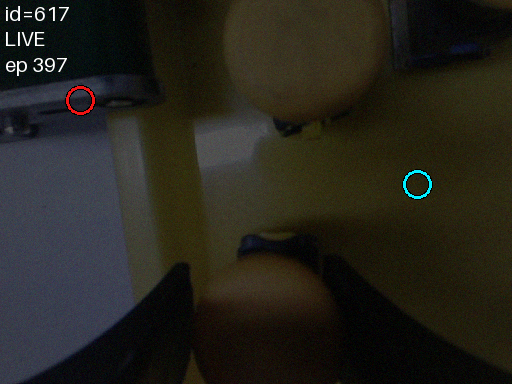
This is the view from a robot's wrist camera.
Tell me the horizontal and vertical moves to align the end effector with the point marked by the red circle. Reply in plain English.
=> Go 5.2 cm to the left and 5.3 cm up.
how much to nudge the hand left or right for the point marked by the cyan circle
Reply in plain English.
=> Roughly 6.5 cm to the right for the point marked by the cyan circle.
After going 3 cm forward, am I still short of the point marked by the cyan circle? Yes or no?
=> Yes.
